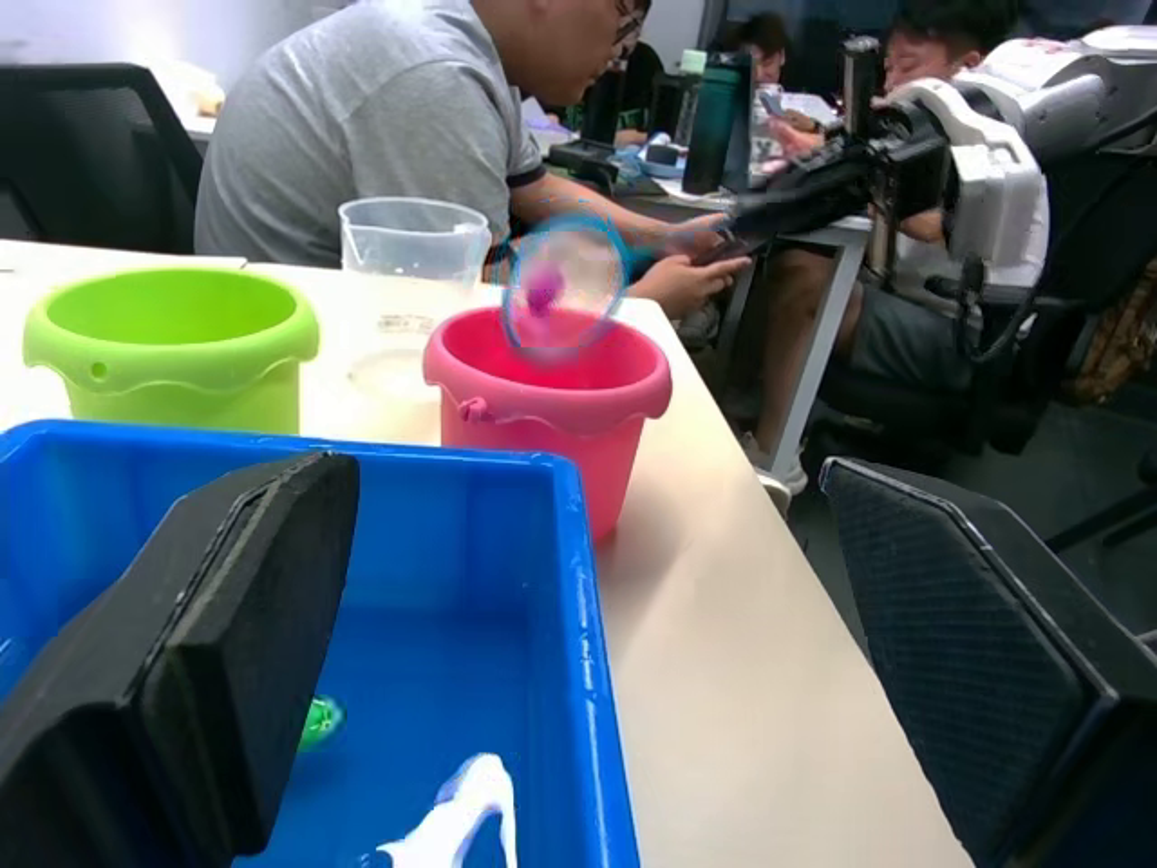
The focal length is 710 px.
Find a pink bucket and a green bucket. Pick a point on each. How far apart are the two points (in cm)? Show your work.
Pink bucket: pixel (581, 407), depth ≈ 29.9 cm
Green bucket: pixel (199, 348), depth ≈ 29.1 cm
Difference across the image ≈ 15.8 cm
Depth difference = 29.9 - 29.1 = 0.8 cm
Distance = √(difference across the image² + depth difference²) = √(15.8² + 0.8²) = 15.8 cm
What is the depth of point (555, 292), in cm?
36.2
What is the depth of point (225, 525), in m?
0.07
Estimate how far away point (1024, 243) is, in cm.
30.7
